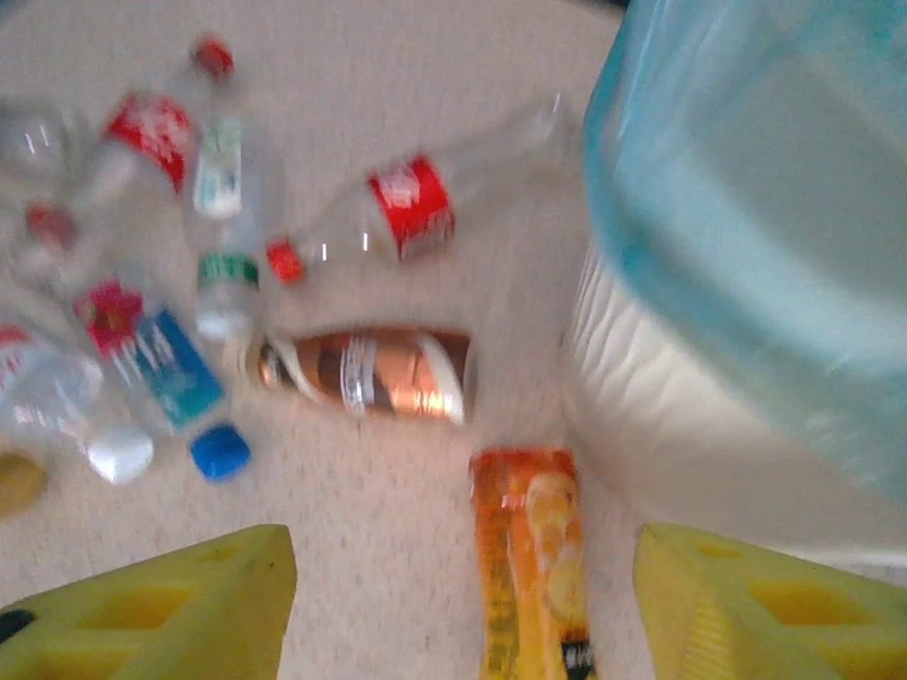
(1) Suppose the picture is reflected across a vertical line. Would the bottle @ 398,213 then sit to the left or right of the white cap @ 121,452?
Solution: Left.
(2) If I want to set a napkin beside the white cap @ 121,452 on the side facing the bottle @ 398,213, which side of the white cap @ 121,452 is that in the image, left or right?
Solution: Right.
